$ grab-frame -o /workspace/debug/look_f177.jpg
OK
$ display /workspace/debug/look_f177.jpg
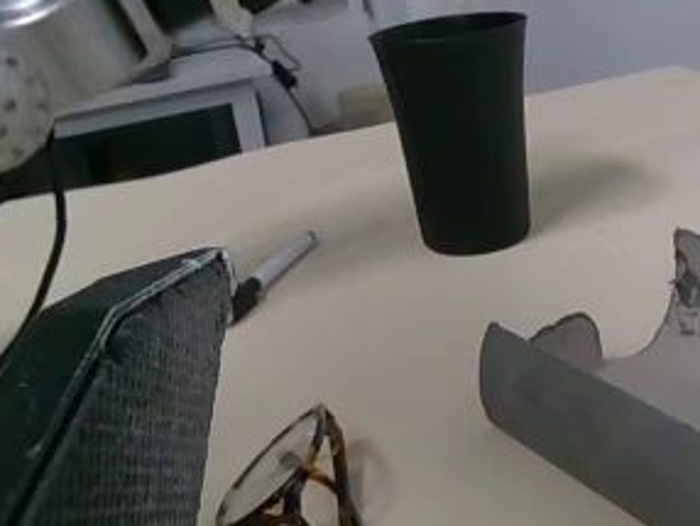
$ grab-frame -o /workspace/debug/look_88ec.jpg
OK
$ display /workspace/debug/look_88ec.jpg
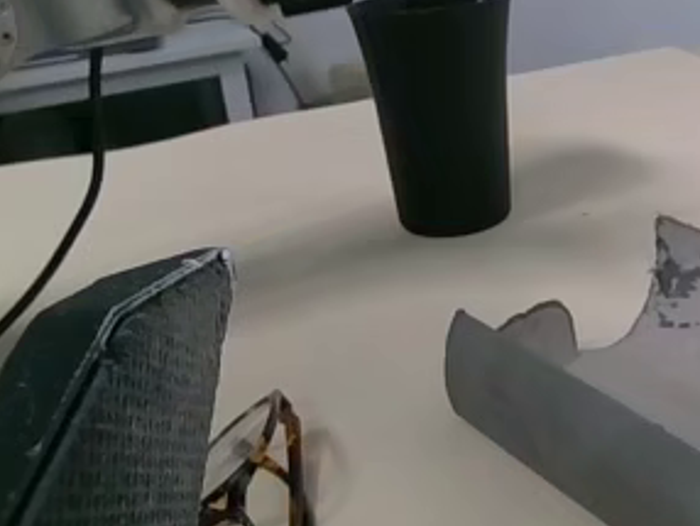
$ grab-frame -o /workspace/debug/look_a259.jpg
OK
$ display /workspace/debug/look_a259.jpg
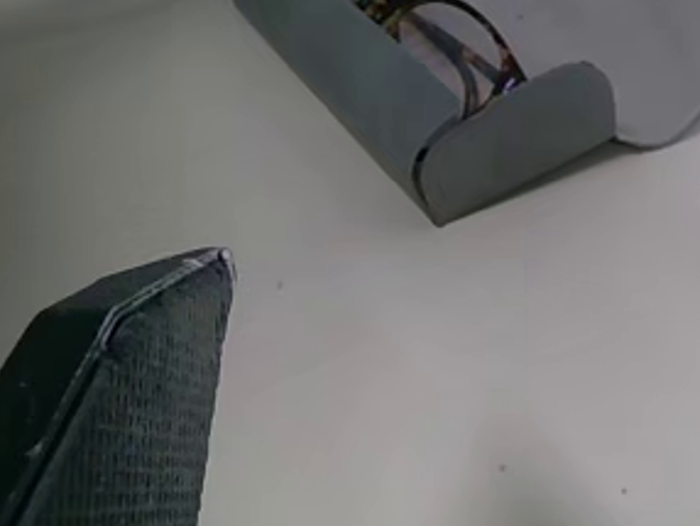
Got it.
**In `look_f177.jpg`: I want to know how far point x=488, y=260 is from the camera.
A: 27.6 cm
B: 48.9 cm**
B

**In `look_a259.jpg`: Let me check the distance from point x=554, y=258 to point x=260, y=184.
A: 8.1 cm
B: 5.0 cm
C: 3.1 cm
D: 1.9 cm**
A

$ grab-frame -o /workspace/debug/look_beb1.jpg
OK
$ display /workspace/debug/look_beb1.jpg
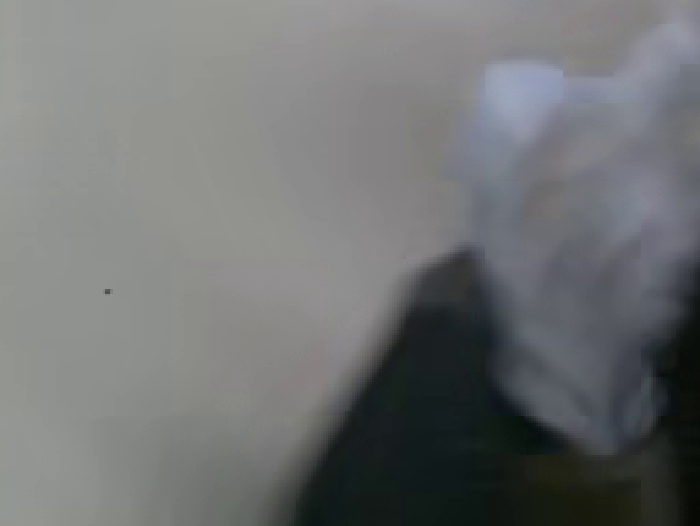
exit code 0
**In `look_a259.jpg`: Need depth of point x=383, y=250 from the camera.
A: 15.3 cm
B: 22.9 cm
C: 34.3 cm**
B

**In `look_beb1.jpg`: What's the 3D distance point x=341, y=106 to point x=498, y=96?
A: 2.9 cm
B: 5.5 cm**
A

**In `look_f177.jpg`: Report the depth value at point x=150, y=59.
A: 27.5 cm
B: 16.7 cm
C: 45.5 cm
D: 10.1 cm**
C

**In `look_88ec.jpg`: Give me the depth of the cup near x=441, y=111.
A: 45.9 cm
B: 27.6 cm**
A

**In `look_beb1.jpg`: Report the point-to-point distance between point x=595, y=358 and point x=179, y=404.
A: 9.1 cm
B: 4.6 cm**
B

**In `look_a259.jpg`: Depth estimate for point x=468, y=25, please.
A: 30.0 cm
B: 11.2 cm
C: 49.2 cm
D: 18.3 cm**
A

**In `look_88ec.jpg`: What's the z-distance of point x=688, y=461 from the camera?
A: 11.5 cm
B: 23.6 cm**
B

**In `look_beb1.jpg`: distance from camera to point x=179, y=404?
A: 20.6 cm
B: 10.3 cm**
B

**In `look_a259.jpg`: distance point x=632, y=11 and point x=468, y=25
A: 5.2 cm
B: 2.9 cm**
A

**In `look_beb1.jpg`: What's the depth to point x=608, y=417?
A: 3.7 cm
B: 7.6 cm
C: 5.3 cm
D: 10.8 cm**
B

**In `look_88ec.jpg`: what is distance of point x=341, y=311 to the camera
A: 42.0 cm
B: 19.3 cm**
A

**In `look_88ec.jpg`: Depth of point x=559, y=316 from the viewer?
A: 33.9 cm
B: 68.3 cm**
A

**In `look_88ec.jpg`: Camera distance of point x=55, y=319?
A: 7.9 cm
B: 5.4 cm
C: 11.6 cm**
A

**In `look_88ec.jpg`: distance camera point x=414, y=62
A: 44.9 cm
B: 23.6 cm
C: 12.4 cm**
A

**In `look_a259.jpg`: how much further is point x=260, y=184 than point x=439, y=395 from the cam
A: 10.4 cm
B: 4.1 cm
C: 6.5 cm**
C

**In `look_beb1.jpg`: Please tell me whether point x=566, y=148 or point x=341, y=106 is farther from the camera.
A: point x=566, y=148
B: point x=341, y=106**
B

